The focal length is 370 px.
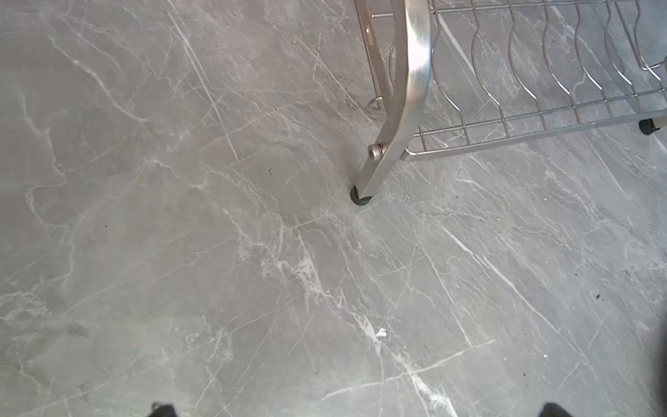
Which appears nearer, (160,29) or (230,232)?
(230,232)

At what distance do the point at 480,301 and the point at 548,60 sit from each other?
234mm

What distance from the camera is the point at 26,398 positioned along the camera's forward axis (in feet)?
0.730

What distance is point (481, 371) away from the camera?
267 mm

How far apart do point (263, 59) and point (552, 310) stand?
0.300 metres

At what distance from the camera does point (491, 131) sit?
12.53 inches

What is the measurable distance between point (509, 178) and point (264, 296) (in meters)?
0.222

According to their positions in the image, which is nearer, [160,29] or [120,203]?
[120,203]

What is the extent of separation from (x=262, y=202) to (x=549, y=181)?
0.817 ft

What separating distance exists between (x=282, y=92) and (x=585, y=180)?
279mm

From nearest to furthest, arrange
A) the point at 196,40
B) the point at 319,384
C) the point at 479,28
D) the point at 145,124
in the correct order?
the point at 319,384 < the point at 145,124 < the point at 196,40 < the point at 479,28

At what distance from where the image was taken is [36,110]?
26.1 centimetres

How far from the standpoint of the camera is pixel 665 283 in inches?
12.32

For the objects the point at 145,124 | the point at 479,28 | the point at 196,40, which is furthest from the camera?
the point at 479,28

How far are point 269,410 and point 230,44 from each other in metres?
0.250

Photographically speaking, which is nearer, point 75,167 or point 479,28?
point 75,167

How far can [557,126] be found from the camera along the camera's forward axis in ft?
1.090

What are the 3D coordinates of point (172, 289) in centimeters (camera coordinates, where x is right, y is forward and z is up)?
(-10.4, 24.8, -5.0)

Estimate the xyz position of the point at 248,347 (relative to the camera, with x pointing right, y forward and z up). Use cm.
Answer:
(-5.6, 24.6, -8.6)

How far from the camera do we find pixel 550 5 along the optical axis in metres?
0.364

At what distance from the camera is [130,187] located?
0.259 meters

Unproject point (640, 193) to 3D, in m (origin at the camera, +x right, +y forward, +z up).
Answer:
(0.294, 0.331, 0.013)

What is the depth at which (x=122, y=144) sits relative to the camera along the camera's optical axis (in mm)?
264
